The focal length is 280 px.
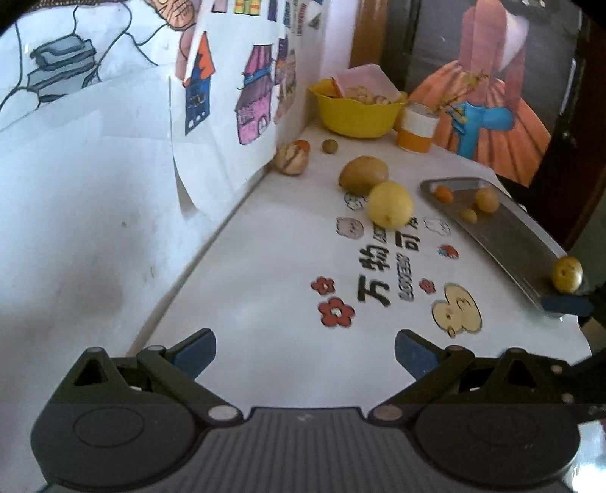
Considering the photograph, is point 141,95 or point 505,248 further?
point 505,248

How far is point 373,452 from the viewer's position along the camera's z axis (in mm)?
45

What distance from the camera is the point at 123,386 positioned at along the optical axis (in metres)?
0.06

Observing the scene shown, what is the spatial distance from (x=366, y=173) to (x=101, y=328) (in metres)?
0.33

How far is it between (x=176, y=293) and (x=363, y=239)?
0.663ft

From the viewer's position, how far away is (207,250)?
0.905 feet

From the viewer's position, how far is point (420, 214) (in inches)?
14.36

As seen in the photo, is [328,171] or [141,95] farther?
[328,171]

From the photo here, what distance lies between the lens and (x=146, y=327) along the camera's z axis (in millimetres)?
191

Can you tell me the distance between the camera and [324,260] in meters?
0.28

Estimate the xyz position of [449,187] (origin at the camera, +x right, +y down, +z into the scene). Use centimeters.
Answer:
(25.5, -13.2, 43.5)

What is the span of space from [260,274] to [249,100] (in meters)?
0.18

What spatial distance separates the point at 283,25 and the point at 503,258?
401 millimetres

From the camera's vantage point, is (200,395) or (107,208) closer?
(200,395)

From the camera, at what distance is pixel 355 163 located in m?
0.35

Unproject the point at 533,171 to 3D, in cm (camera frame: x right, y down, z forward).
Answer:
(88.2, -35.0, 76.6)

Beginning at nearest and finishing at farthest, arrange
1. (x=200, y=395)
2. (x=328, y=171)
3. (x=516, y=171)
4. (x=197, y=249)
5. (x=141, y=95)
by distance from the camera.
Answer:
1. (x=200, y=395)
2. (x=141, y=95)
3. (x=197, y=249)
4. (x=328, y=171)
5. (x=516, y=171)

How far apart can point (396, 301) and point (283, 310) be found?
0.10m

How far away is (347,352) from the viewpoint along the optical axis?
20.5 cm

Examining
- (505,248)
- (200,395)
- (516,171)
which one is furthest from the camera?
(516,171)

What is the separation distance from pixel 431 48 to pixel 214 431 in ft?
3.27

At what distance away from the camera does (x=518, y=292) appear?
0.896 feet

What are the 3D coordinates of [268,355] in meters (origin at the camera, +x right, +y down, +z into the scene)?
(-0.027, 0.068, 0.195)
